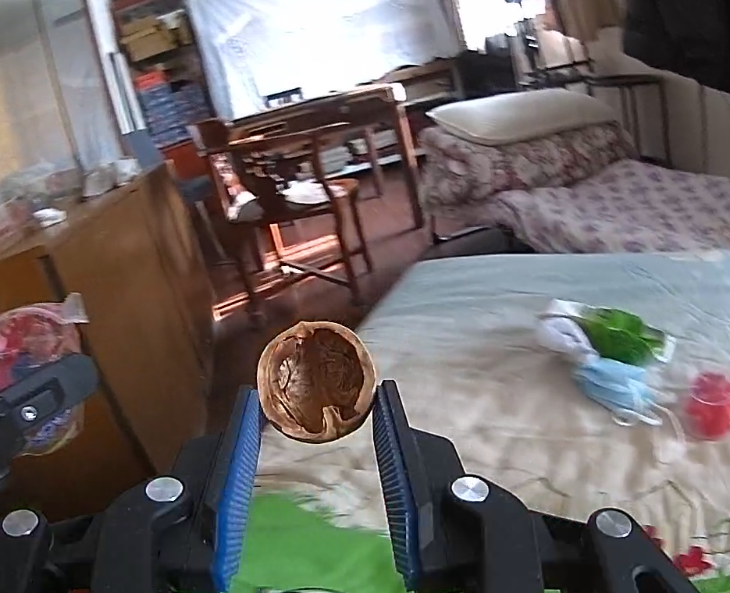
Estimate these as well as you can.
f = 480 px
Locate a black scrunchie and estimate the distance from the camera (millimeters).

no black scrunchie visible

is the camera less than 190 millimeters away from the empty walnut shell
Reply YES or NO.

YES

